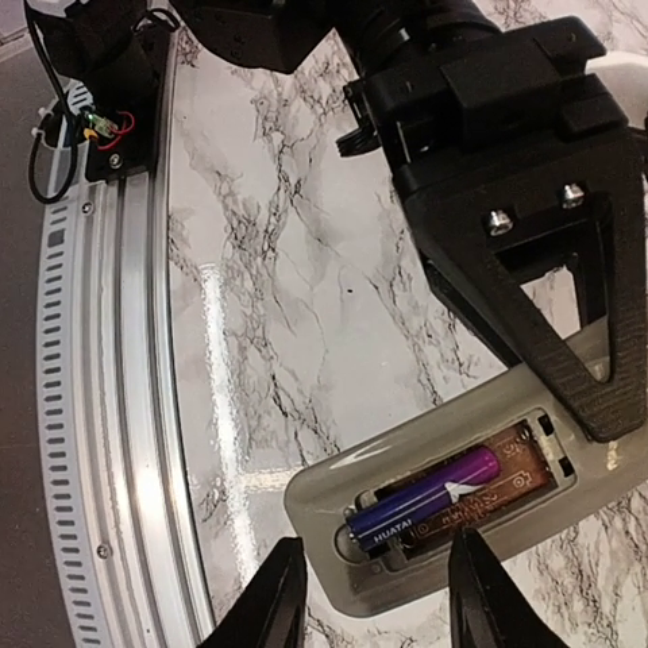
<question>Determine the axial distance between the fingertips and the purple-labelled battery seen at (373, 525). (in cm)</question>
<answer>1.5cm</answer>
